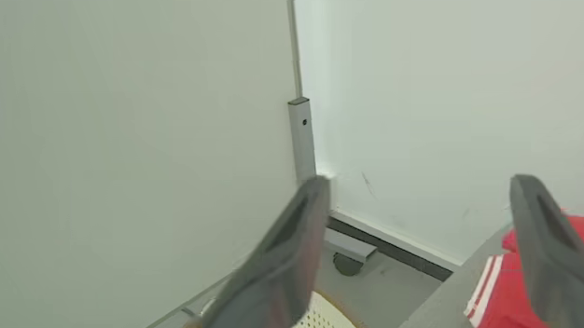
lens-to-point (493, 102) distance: 71.9 cm.
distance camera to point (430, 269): 93.4 cm.
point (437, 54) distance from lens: 77.7 cm.
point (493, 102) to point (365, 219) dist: 44.6 cm.
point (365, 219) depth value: 105.7 cm.
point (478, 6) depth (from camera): 69.1 cm.
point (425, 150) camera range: 86.0 cm.
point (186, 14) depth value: 75.0 cm.
